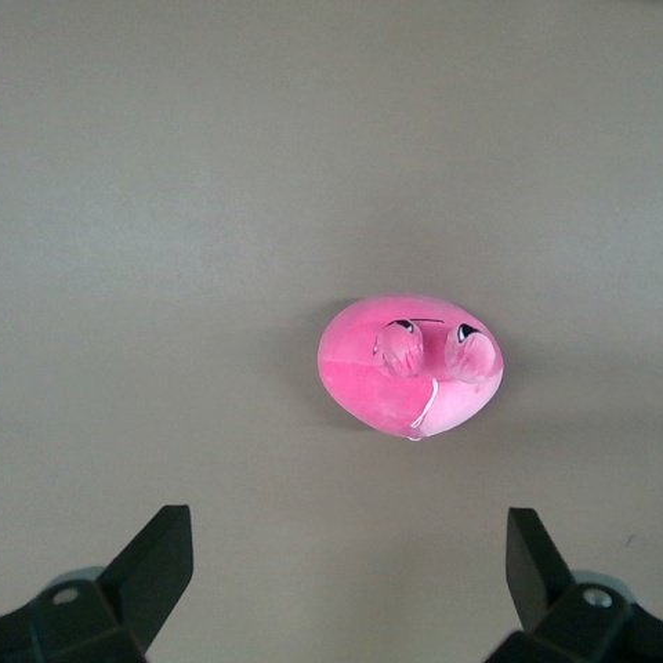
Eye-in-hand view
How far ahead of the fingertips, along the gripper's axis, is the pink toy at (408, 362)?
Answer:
29.7cm
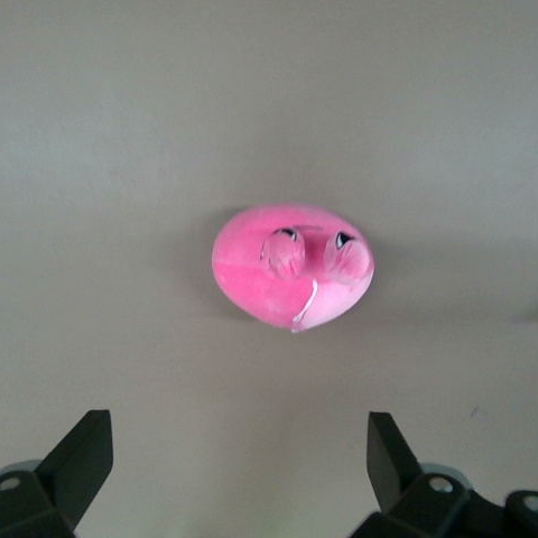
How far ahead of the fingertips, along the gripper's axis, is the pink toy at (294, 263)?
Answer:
25.9cm
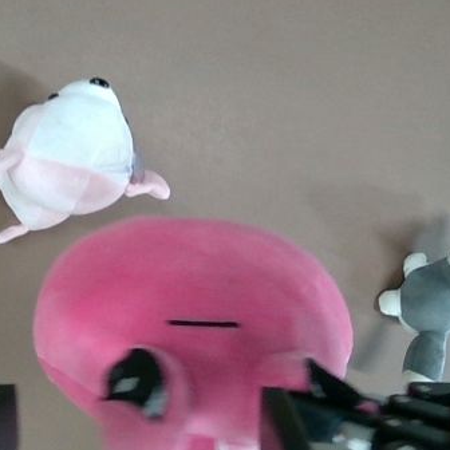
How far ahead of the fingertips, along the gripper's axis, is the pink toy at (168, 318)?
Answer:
5.7cm
